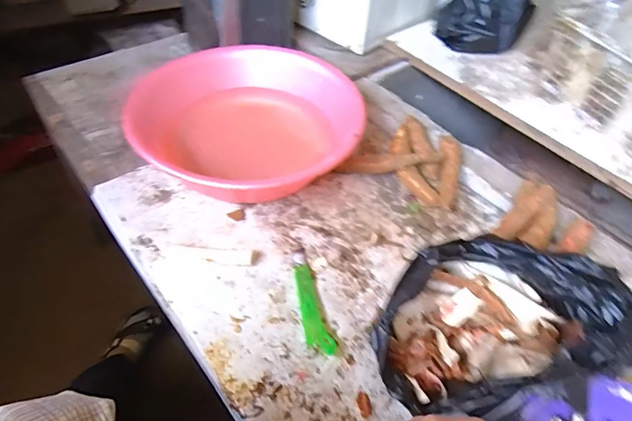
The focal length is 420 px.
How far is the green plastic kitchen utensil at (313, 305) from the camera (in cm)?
61.0
